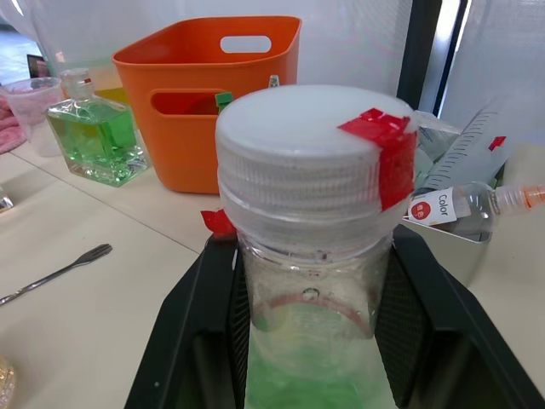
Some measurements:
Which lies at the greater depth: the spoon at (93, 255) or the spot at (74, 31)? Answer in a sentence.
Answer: Between the spoon at (93, 255) and the spot at (74, 31), the greater distance from the camera belongs to the spot at (74, 31).
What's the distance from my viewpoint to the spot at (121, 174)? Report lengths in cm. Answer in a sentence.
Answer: The z-distance from the camera to the spot at (121, 174) is 41.0 cm.
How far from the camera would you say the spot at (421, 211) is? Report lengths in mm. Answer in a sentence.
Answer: The spot at (421, 211) appears at a camera distance of 242 mm.
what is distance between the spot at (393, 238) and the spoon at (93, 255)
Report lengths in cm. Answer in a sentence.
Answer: The real-world distance between the spot at (393, 238) and the spoon at (93, 255) is approximately 31.3 cm.
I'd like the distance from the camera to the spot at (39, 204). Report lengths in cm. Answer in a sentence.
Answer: The spot at (39, 204) appears at a camera distance of 38.4 cm.
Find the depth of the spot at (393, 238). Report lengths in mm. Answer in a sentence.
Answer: The spot at (393, 238) appears at a camera distance of 73 mm.
